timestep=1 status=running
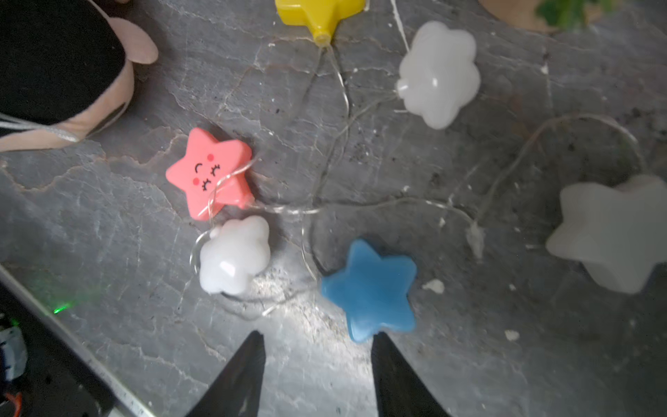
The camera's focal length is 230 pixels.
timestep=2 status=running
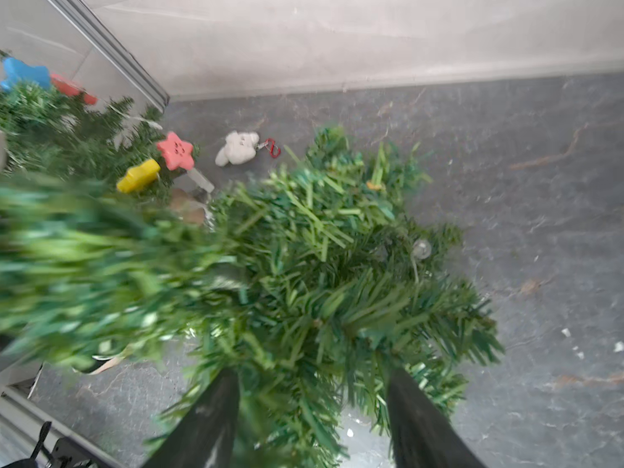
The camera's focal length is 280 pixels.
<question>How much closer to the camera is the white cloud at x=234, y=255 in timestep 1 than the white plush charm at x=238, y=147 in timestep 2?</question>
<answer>0.427 metres</answer>
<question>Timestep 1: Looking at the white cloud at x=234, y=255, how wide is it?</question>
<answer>about 0.044 metres</answer>
